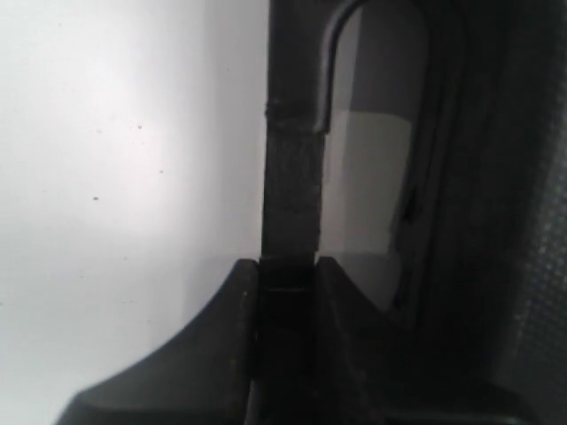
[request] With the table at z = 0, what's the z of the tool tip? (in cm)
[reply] 2.8 centimetres
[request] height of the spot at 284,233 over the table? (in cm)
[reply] 2.8 centimetres
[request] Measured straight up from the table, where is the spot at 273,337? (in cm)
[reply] 3.7 centimetres
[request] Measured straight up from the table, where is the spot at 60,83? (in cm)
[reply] 0.0 centimetres
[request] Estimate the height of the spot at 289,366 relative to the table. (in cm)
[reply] 3.9 centimetres
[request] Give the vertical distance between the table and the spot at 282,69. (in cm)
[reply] 2.5 centimetres
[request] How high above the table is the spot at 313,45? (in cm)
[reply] 2.6 centimetres
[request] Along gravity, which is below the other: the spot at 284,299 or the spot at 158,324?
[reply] The spot at 158,324
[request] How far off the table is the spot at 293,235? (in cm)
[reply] 2.8 centimetres
